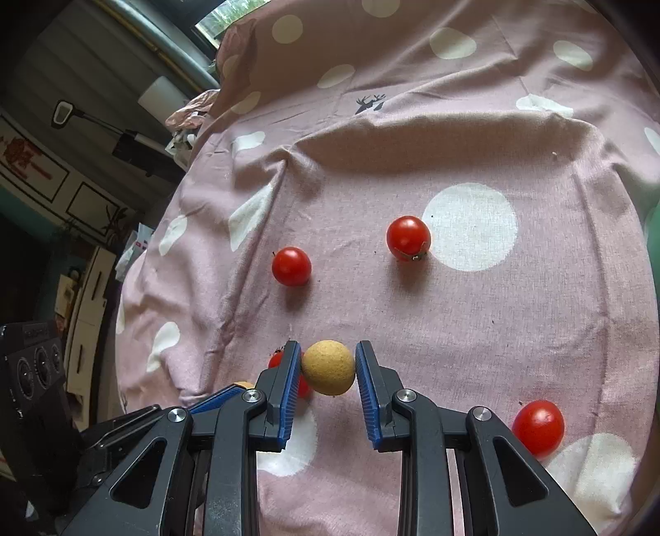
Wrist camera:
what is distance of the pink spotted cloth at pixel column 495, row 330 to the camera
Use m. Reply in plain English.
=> The distance between the lens and the pink spotted cloth at pixel column 495, row 330 is 0.117 metres.
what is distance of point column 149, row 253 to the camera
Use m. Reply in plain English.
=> The distance between the lens and point column 149, row 253 is 0.350 metres.
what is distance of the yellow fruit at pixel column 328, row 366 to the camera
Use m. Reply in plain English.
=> The distance between the lens and the yellow fruit at pixel column 328, row 366 is 0.112 metres.
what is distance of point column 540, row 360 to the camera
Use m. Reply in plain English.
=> The distance between the lens and point column 540, row 360 is 0.096 metres.
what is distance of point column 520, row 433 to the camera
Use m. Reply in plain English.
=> The distance between the lens and point column 520, row 433 is 0.077 metres.
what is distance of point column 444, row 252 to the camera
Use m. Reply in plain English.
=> The distance between the lens and point column 444, row 252 is 0.149 metres.
